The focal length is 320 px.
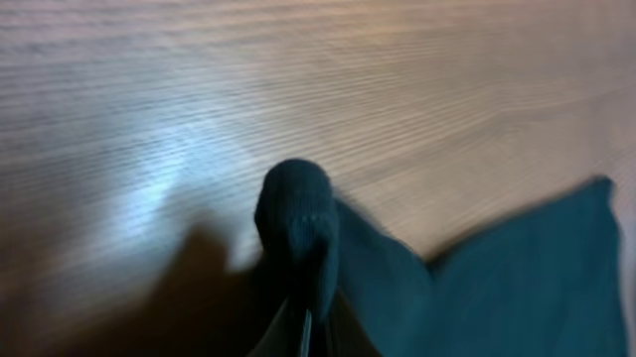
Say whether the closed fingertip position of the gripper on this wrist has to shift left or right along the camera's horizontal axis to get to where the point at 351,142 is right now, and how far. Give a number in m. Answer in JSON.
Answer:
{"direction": "right", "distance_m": 0.020}

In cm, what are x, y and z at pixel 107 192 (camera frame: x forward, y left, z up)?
(12.4, 8.2, -0.5)

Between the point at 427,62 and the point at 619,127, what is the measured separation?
430 mm

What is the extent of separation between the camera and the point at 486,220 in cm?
26.3

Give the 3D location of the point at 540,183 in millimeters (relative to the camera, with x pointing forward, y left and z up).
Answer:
(321, -221, -4)

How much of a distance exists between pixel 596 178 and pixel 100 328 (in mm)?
523

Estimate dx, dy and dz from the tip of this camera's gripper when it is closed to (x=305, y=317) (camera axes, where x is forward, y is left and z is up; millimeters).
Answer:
(-25, 2, 4)

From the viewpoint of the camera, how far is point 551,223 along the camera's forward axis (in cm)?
32.8

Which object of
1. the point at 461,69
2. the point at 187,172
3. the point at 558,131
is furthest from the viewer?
the point at 558,131

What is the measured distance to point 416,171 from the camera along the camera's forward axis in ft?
0.726

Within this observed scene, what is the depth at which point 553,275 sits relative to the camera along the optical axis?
12.80 inches

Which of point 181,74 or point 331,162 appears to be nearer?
point 181,74

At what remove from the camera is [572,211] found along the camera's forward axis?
0.359 metres

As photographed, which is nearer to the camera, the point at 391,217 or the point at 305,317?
the point at 305,317

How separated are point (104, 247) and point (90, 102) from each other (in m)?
0.056

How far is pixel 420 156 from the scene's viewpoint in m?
0.224

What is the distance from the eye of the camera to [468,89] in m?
0.262

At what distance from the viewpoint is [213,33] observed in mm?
151

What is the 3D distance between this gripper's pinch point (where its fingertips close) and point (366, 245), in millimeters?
100

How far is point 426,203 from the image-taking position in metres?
0.225

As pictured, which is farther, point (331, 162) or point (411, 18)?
point (411, 18)

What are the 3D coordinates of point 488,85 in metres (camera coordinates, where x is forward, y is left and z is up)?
(0.280, -0.147, 0.082)

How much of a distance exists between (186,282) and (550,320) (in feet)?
1.144

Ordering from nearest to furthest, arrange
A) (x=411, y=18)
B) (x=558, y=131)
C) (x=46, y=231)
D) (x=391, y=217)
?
1. (x=46, y=231)
2. (x=391, y=217)
3. (x=411, y=18)
4. (x=558, y=131)

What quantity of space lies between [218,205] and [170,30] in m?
0.080

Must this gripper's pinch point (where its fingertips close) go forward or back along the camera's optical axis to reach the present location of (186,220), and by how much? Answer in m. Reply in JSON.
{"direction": "forward", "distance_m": 0.043}

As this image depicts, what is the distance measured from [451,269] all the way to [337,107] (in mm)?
147
